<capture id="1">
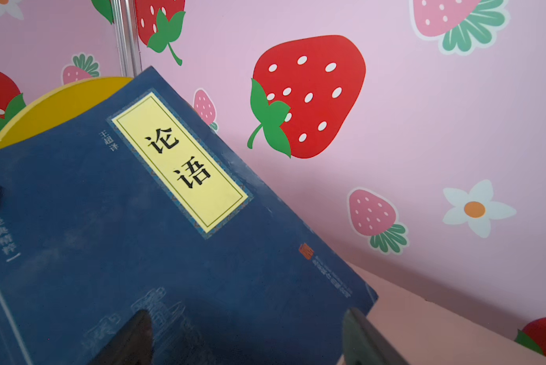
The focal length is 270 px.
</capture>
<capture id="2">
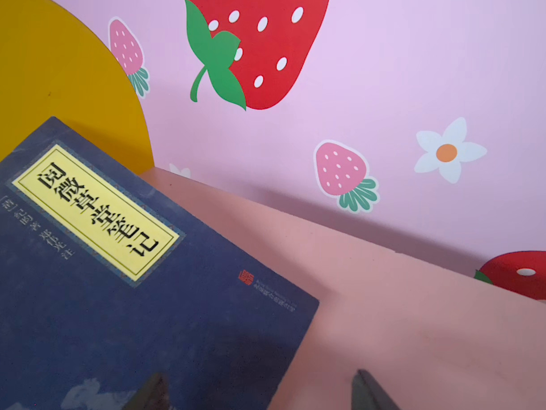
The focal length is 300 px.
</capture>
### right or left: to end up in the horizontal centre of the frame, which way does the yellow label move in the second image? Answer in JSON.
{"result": "right"}

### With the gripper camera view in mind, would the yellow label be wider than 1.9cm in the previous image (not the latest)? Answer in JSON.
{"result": true}

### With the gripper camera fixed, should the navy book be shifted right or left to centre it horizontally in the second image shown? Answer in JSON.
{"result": "right"}

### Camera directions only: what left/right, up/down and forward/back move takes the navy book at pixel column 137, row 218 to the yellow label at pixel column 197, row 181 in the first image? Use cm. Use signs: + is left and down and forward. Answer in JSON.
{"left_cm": -3, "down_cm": -2, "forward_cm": 1}

